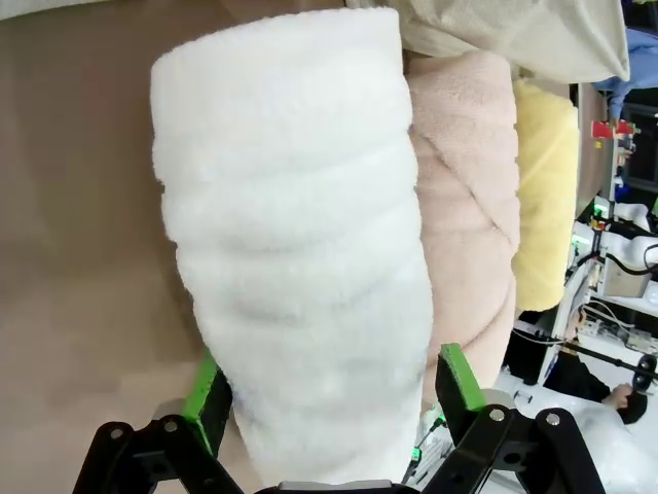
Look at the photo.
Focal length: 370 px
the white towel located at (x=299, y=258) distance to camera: 8.7 cm.
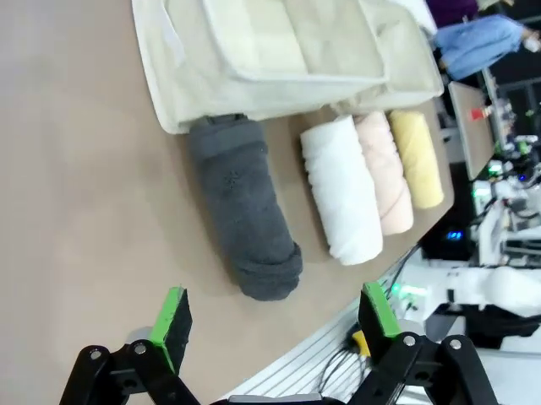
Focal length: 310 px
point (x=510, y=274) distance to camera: 59.6 cm.
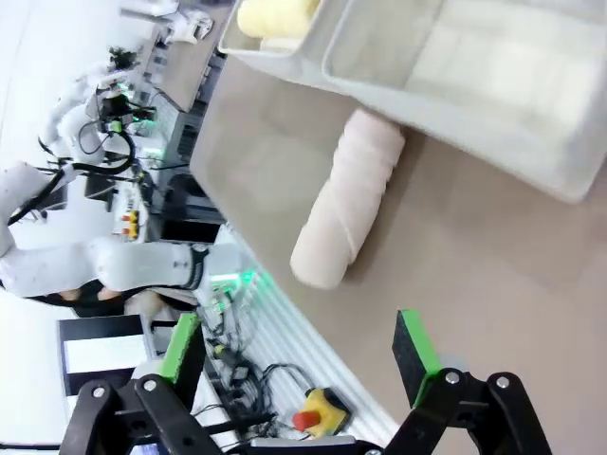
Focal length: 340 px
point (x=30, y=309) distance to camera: 233.7 cm.
